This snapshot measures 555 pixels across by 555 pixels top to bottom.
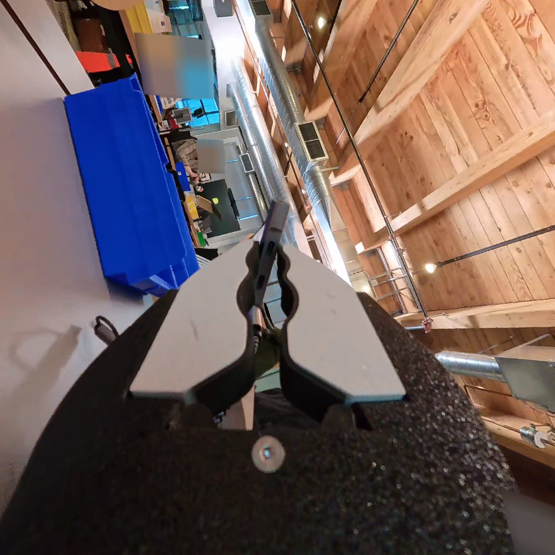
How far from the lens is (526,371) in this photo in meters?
1.928

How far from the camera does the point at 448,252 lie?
3247mm

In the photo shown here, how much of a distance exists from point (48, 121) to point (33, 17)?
0.180m

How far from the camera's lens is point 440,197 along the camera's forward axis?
264.4 cm

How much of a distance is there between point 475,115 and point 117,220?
3.243m

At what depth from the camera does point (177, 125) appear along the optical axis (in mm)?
4239

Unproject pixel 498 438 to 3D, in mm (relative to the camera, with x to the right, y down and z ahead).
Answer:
(2227, 1624, 2899)

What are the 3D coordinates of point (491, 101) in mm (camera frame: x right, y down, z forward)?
(1818, -1504, 2318)

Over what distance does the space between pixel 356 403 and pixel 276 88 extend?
17.271 feet

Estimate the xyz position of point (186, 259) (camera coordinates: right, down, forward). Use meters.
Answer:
(-0.184, -0.038, 0.538)

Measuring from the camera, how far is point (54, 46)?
38.1 centimetres

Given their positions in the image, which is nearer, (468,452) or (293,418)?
(468,452)

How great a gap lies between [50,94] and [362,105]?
14.415 ft

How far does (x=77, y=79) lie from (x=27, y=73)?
0.213 m

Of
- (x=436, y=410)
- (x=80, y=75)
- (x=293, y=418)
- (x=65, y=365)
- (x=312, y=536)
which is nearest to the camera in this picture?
(x=312, y=536)

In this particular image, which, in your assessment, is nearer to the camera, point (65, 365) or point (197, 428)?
point (197, 428)

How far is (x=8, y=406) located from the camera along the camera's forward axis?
15.0cm

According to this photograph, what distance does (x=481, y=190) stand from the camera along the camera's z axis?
264.6 cm

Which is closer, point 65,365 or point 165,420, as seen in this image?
point 165,420

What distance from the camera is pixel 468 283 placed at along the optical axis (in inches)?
123.36

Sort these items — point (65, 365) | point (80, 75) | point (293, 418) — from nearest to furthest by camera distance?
point (65, 365), point (80, 75), point (293, 418)

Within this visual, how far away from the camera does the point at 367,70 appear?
3505 mm

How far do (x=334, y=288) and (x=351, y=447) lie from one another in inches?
2.08
